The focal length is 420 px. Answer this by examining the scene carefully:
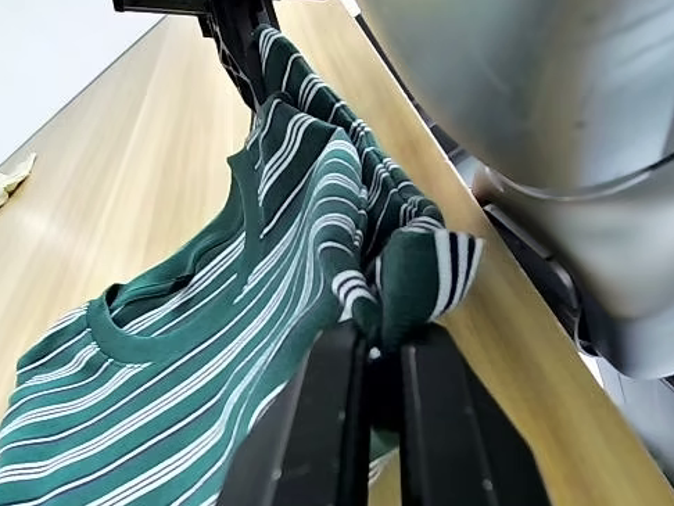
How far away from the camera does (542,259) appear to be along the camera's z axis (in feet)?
0.48

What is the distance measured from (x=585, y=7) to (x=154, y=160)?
0.45 m

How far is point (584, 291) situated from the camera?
0.14m

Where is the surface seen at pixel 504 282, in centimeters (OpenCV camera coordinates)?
(6.0, 1.0, 14.5)

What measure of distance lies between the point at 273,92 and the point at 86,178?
16.04 inches

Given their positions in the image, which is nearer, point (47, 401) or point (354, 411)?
point (354, 411)

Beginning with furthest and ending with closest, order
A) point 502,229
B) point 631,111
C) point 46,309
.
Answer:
point 46,309 > point 502,229 > point 631,111

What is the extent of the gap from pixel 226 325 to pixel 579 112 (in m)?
0.18

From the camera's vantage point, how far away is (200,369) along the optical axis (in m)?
0.21

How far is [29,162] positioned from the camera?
28.79 inches

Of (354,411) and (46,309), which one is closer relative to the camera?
(354,411)

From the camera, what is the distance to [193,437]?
0.577ft

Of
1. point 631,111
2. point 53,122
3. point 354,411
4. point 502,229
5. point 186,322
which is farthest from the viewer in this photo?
point 53,122

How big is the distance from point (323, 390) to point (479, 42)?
0.265ft

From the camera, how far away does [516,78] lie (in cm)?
9.2

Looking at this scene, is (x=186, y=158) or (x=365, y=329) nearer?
(x=365, y=329)

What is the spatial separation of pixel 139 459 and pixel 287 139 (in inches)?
6.30

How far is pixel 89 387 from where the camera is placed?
0.24 meters

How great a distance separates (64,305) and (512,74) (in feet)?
1.25

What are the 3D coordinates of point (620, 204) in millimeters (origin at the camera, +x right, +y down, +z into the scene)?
(87, -15, 122)

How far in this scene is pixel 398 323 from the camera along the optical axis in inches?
3.10

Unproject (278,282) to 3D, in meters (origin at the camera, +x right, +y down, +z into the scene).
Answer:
(-0.027, 0.014, 0.195)

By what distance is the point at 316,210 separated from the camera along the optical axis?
0.14 meters
